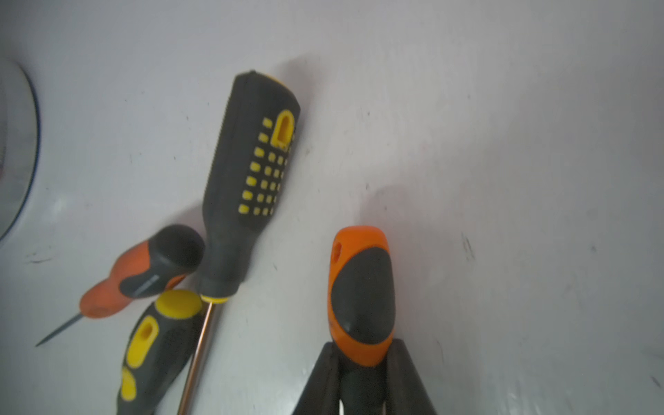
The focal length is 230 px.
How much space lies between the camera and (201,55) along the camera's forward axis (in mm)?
137

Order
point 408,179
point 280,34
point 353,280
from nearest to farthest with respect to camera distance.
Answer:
point 353,280
point 408,179
point 280,34

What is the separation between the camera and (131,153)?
5.86 inches

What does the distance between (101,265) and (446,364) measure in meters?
0.208

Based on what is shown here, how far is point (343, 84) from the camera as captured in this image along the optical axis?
0.354 feet

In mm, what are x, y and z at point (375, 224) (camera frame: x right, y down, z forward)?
(12, 4, 100)

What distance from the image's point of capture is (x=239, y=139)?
90 mm

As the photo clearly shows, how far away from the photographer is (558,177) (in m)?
0.083

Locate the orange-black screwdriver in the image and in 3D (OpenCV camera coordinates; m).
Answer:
(358, 287), at (0.003, 0.021, 0.072)

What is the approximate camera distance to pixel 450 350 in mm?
90

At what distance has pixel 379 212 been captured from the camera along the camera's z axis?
0.328 ft

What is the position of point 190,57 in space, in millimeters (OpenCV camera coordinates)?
(-95, -90, 140)

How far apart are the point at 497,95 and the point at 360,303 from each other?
0.090 m

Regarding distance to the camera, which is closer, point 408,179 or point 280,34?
point 408,179

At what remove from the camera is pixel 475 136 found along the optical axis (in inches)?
3.60

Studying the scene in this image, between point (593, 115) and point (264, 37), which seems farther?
point (264, 37)

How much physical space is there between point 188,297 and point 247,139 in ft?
0.247

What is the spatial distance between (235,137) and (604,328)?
5.73 inches
